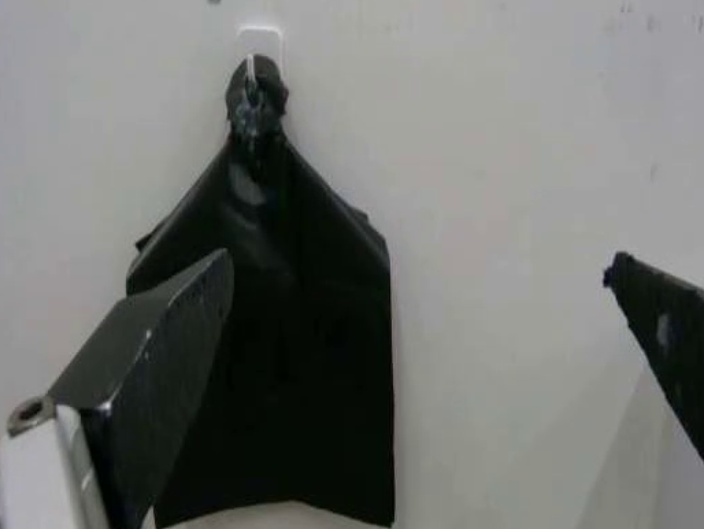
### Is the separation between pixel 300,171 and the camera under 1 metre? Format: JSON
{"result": true}

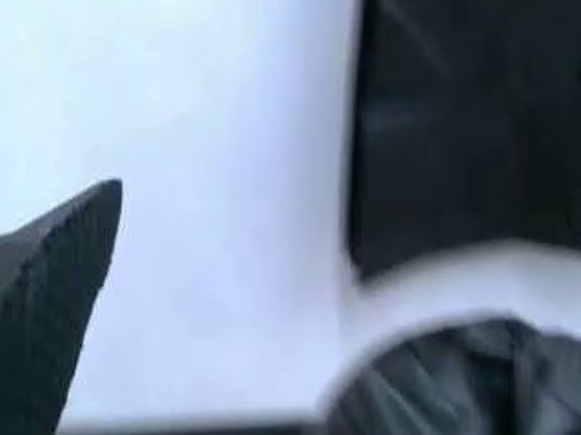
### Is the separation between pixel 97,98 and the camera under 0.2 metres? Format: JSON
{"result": false}

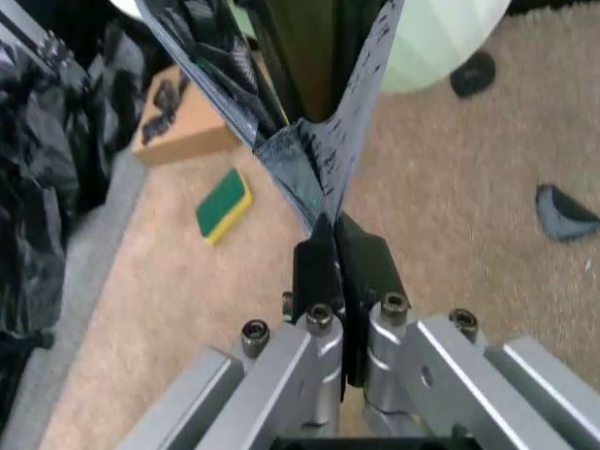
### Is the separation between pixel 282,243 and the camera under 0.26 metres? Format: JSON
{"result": false}

